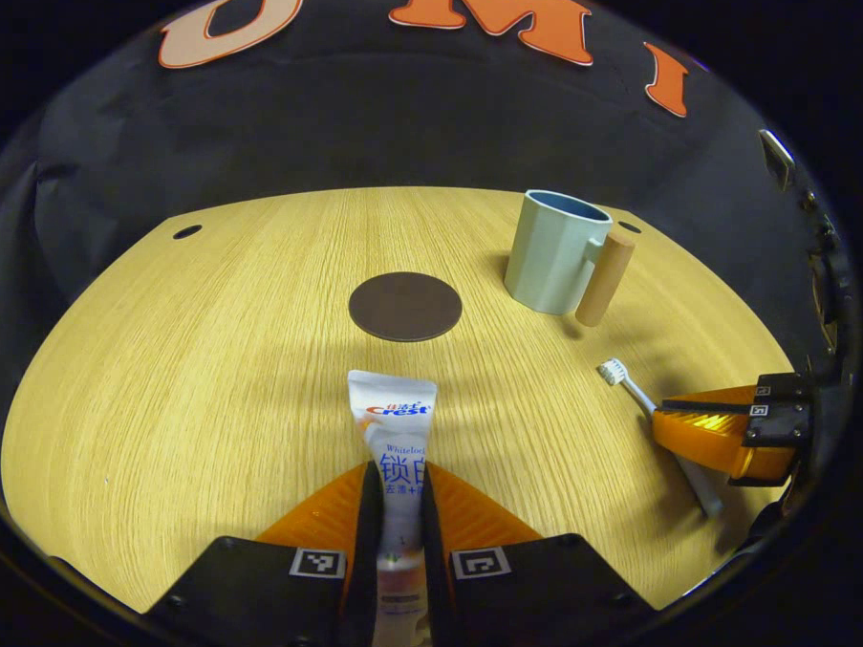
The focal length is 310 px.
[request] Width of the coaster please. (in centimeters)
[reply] It measures about 8.8 centimetres.
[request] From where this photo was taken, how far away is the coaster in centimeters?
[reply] The depth is 23.2 centimetres.
